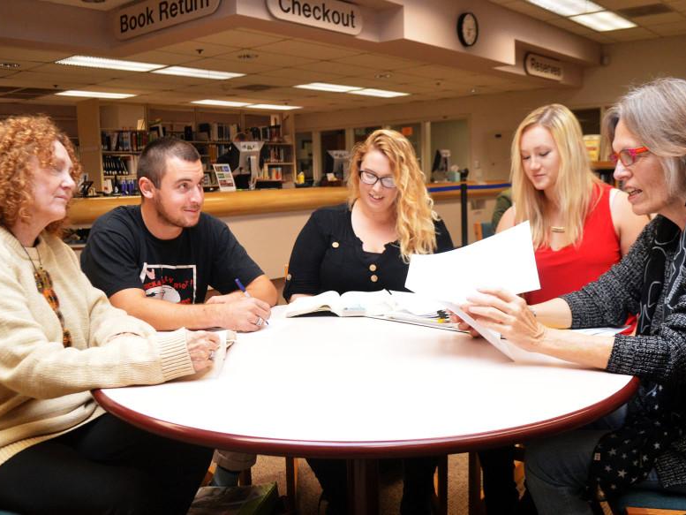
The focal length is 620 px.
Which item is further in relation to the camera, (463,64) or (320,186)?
(463,64)

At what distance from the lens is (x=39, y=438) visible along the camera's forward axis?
52.1 inches

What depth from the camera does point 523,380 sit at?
3.98ft

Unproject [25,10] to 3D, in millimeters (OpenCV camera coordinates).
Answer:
(-3110, -2419, 6134)

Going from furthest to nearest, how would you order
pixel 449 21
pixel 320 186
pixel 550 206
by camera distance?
pixel 449 21
pixel 320 186
pixel 550 206

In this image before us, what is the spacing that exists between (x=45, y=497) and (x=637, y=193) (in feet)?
4.68

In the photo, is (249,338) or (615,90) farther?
(615,90)

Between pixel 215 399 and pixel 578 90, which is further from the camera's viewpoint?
pixel 578 90

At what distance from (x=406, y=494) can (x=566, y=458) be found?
2.26 feet

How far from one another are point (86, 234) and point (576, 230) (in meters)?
2.69

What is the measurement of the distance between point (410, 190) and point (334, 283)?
0.46m

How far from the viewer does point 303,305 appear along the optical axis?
1883mm

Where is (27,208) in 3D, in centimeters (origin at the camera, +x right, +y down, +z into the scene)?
(-71, -11, 141)

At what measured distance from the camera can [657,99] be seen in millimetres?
1360

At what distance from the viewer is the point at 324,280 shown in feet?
7.92

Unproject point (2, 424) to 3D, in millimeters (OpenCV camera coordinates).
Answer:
(-699, 343, 1287)

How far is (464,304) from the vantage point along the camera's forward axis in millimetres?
1292

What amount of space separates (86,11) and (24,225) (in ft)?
19.6

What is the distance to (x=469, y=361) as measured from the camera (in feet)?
4.47

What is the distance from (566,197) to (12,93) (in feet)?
34.1

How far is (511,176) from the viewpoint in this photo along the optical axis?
245cm

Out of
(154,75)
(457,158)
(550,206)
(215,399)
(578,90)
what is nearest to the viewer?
(215,399)

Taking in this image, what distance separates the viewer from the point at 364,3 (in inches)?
258
